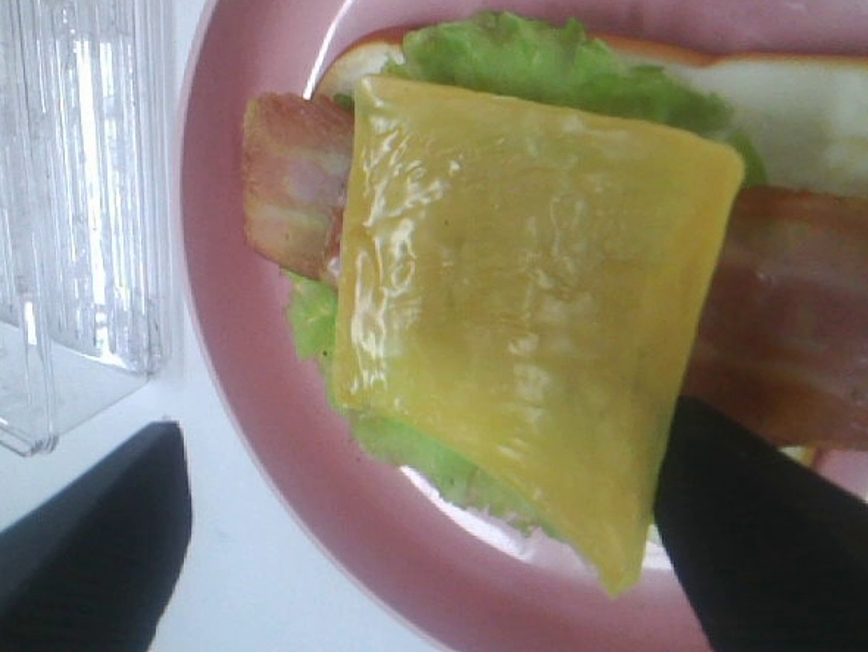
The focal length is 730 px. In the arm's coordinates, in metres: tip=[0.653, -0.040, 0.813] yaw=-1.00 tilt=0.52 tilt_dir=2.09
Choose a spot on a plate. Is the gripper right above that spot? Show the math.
Plate: at (481, 586)
Spot straight below the gripper: (462, 406)
Offset right in the picture ≈ -0.008 m (measured in the arm's xy plane; from this camera angle, the point appears right of the landing spot)
Offset up in the picture ≈ -0.076 m
Picture right, in the arm's axes = (cos(yaw), sin(yaw)) = (cos(-1.00), sin(-1.00)) = (0.540, -0.841)
Picture up, in the arm's axes = (-sin(yaw), cos(yaw)) = (0.841, 0.540)
Move = offset right · picture right + offset up · picture up = -0.008 · (0.540, -0.841) + (-0.076) · (0.841, 0.540) = (-0.068, -0.034) m
Target = tip + move = (0.653, -0.040) + (-0.068, -0.034) = (0.585, -0.074) m
Length of the move = √((-0.068)² + (-0.034)²) = 0.076 m
Lined up (within 0.02 m)? 0.076 ≥ 0.02, so no
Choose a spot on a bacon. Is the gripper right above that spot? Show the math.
Bacon: at (784, 356)
Spot straight below the gripper: (462, 406)
Offset right in the picture ≈ 0.051 m
Offset up in the picture ≈ 0.016 m
Picture right, in the arm's axes = (cos(yaw), sin(yaw)) = (cos(-1.00), sin(-1.00)) = (0.540, -0.841)
Picture up, in the arm's axes = (-sin(yaw), cos(yaw)) = (0.841, 0.540)
Move = offset right · picture right + offset up · picture up = 0.051 · (0.540, -0.841) + 0.016 · (0.841, 0.540) = (0.041, -0.034) m
Target = tip + move = (0.653, -0.040) + (0.041, -0.034) = (0.694, -0.074) m
Length of the move = √(0.041² + (-0.034)²) = 0.053 m
Lined up (within 0.02 m)? 0.053 ≥ 0.02, so no
